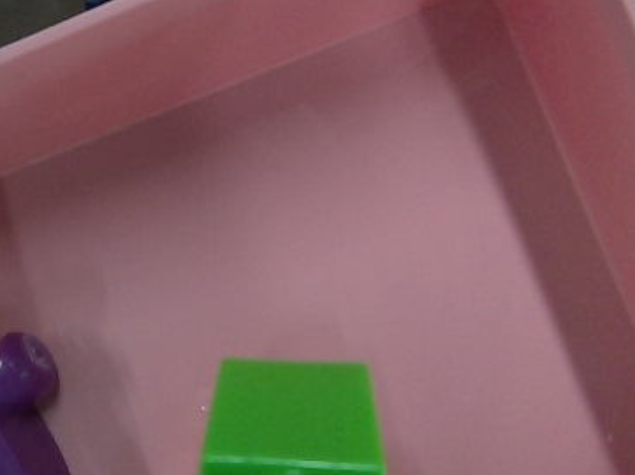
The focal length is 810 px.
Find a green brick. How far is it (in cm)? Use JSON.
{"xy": [291, 445], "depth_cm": 13.8}
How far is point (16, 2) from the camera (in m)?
0.341
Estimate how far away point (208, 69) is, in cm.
29.2
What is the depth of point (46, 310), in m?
0.324
